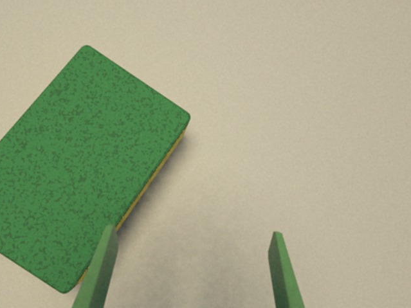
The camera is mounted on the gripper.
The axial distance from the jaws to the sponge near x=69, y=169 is 4.3 cm.
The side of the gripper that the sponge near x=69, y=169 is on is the left.
